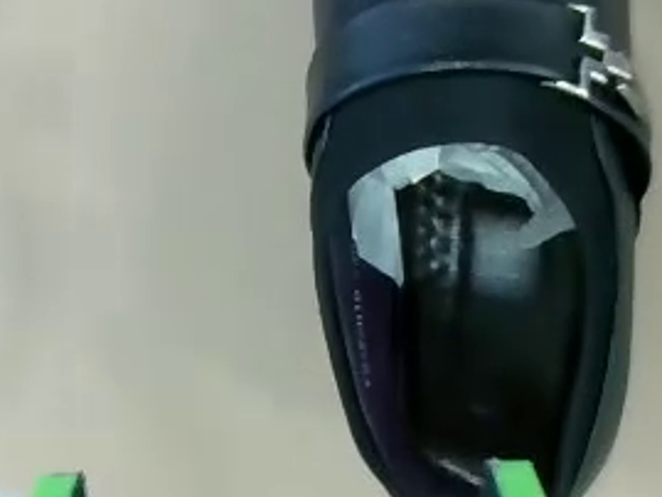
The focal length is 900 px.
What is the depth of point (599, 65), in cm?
18.4
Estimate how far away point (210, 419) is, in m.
0.331
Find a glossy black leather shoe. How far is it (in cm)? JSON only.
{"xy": [478, 143], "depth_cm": 17.9}
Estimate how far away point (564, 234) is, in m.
0.193
